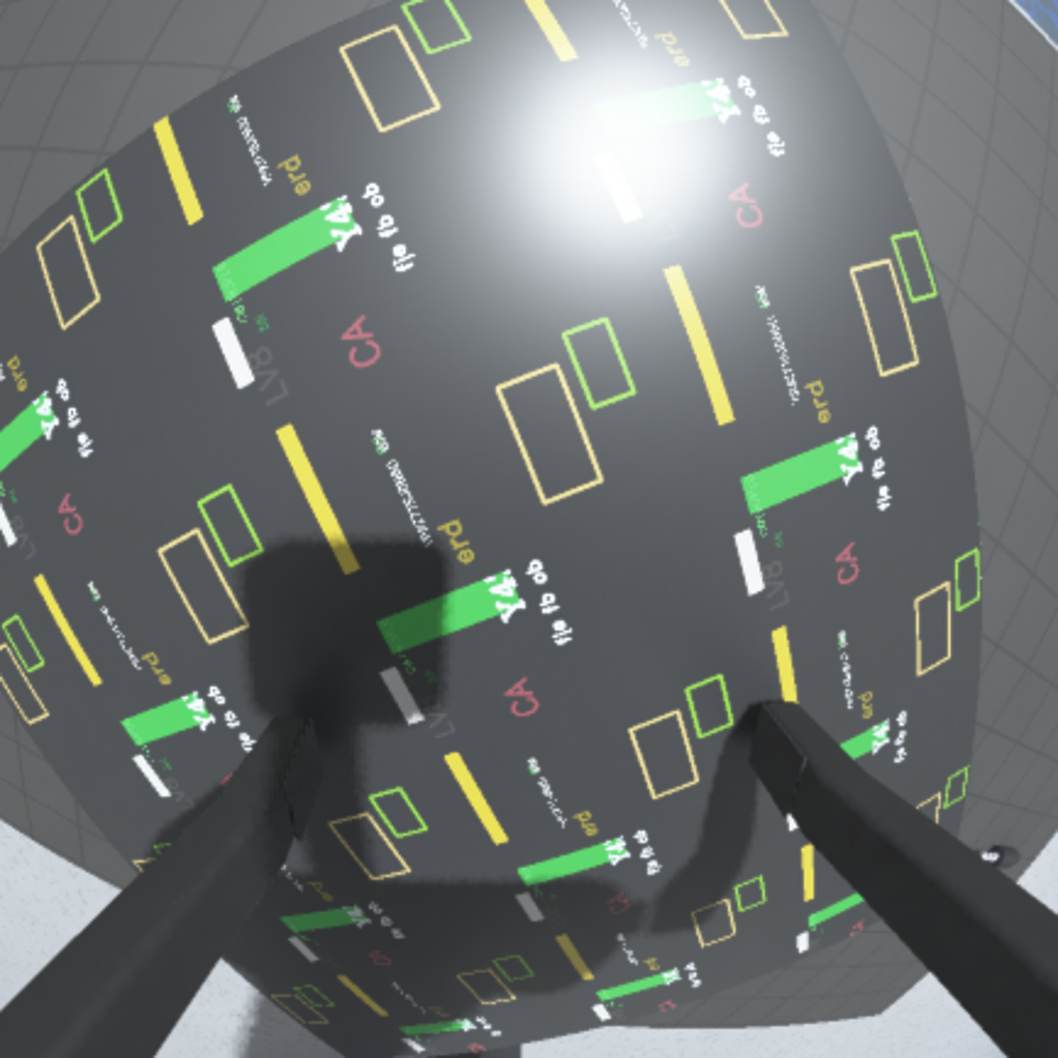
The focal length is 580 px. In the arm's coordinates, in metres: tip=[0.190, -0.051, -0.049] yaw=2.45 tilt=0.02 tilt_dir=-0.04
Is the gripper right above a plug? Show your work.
Plug: at (1003, 856)
Spot straight below the gripper: (542, 736)
Gap right in the picture ≈ 0.197 m
Gap up in the picture ≈ -0.098 m
Picture right, in the arm's axes = (cos(yaw), sin(yaw)) = (cos(2.45), sin(2.45)) = (-0.770, 0.638)
Picture up, in the arm's axes = (-sin(yaw), cos(yaw)) = (-0.638, -0.770)
Move = gap right × picture right + gap up × picture up = 0.197 × (-0.770, 0.638) + (-0.098) × (-0.638, -0.770) = (-0.089, 0.201) m
New position = tip + move = (0.190, -0.051) + (-0.089, 0.201) = (0.101, 0.150) m
Distance to move = √((-0.089)² + 0.201²) = 0.220 m
Lined up (within 0.02 m)? 0.220 ≥ 0.02, so no
